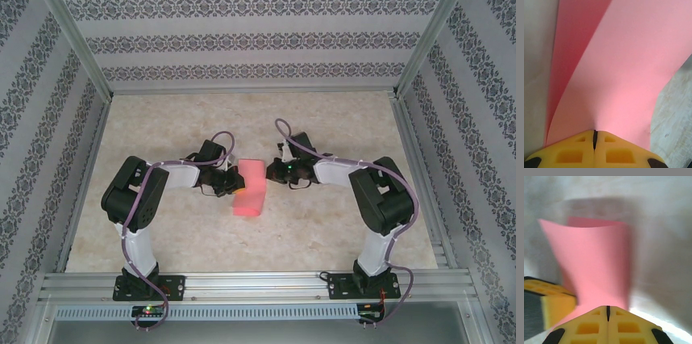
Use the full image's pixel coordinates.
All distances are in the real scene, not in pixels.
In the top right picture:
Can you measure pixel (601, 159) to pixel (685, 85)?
About 131 mm.
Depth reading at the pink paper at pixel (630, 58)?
About 80 mm.
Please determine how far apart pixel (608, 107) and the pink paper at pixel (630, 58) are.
About 25 mm.
